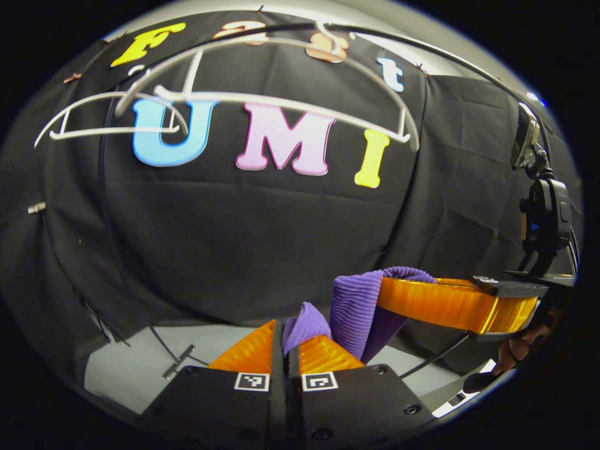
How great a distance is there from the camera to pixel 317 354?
0.087 meters

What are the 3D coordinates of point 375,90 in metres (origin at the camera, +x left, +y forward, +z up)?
(-0.309, 0.566, 0.592)

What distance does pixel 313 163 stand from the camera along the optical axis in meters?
0.633

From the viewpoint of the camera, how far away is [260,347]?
92 mm

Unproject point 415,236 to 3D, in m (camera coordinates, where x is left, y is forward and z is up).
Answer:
(-0.601, 0.915, -0.064)

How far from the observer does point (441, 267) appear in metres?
0.792

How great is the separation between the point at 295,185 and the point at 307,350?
1.941ft

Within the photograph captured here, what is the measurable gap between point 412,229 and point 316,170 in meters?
0.626

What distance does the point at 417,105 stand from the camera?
625mm

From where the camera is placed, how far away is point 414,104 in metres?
0.617

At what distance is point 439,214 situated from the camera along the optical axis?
840 mm

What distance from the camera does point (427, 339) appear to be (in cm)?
89.3

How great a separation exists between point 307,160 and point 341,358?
627mm

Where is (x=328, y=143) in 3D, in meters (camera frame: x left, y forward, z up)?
(-0.099, 0.614, 0.309)

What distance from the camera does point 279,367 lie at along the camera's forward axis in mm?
74

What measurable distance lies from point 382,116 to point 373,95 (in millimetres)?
102
